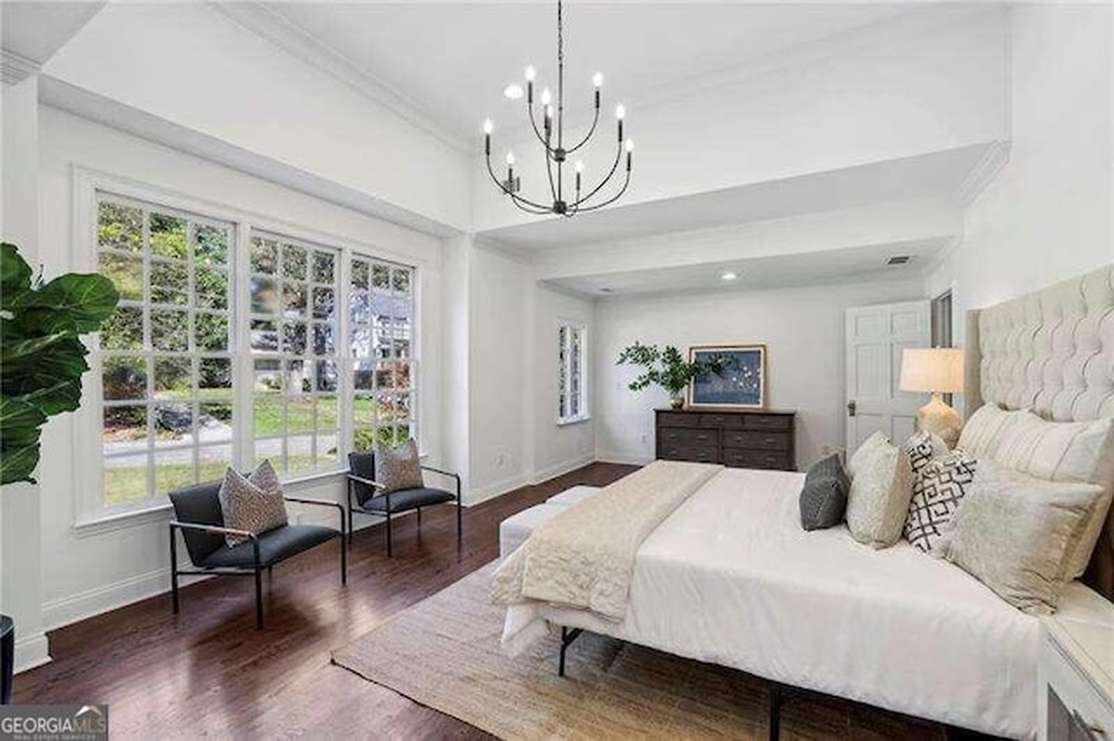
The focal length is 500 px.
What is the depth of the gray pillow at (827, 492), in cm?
215.4
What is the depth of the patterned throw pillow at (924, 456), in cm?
223.3
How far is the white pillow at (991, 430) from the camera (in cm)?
229.4
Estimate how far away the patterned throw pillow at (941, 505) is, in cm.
190.9
